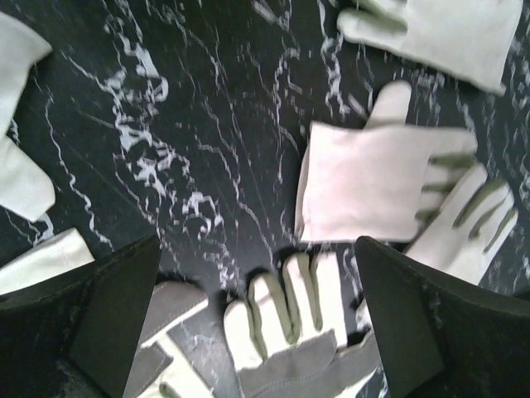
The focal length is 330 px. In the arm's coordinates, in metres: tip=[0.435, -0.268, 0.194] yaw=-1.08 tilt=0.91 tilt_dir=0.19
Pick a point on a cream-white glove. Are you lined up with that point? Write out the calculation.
Cream-white glove: pixel (26, 188)
Going straight down, the gripper lands at: (194, 218)
Offset right in the image ≈ -0.138 m
Offset up in the image ≈ 0.027 m
Image right, in the arm's axes = (cos(yaw), sin(yaw)) = (cos(-1.08), sin(-1.08)) = (0.471, -0.882)
Image up, in the arm's axes = (-sin(yaw), cos(yaw)) = (0.882, 0.471)
Move = offset right × image right + offset up × image up = -0.138 × (0.471, -0.882) + 0.027 × (0.882, 0.471) = (-0.041, 0.134) m
New position = tip + move = (0.435, -0.268) + (-0.041, 0.134) = (0.394, -0.134) m
Length of the move = √((-0.041)² + 0.134²) = 0.140 m
Lined up (within 0.02 m)? 0.140 ≥ 0.02, so no
